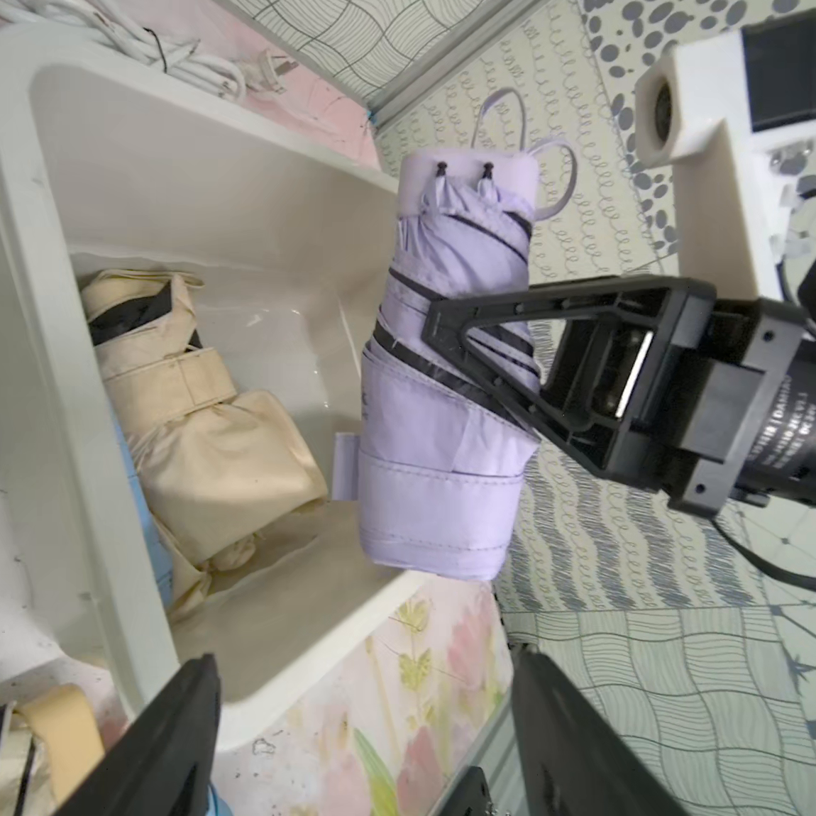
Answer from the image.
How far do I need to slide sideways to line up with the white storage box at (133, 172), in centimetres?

left: 10.0 cm

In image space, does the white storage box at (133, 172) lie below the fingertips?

no

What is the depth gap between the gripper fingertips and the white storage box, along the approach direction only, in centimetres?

16.4 cm

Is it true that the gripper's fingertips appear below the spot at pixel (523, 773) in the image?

no

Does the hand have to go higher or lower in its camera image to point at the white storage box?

up

